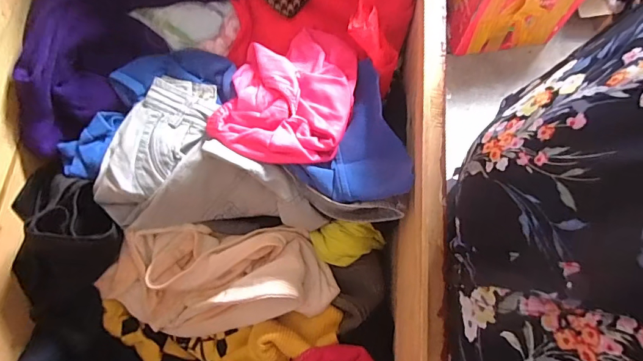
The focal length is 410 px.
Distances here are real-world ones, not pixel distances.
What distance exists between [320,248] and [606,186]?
325 millimetres

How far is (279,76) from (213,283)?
0.843ft

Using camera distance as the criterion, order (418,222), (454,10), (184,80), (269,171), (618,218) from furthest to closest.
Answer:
1. (454,10)
2. (184,80)
3. (269,171)
4. (418,222)
5. (618,218)

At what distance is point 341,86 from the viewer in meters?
0.450

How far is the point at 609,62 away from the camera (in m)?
0.224

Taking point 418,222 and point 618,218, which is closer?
point 618,218

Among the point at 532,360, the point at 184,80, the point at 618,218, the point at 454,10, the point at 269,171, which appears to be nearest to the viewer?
the point at 618,218

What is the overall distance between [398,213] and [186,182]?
233 mm

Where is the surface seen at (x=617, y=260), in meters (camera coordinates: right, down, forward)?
(0.140, 0.038, 0.193)

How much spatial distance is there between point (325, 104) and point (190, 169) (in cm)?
16.5

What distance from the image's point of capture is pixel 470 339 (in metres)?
0.252

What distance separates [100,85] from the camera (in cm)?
47.9

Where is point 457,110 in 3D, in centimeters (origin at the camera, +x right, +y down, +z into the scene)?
(52.7, -27.2, 157.0)

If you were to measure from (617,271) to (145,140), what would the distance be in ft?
1.446

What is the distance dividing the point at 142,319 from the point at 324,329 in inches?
9.83

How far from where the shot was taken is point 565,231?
0.215m

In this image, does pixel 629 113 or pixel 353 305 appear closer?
pixel 629 113

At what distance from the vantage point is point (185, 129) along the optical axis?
0.462 metres

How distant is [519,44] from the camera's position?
1.632 meters

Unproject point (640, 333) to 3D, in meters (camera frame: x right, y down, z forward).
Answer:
(0.143, 0.068, 0.182)

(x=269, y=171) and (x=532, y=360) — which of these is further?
(x=269, y=171)

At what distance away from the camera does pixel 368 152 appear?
16.60 inches

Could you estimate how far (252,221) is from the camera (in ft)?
1.680
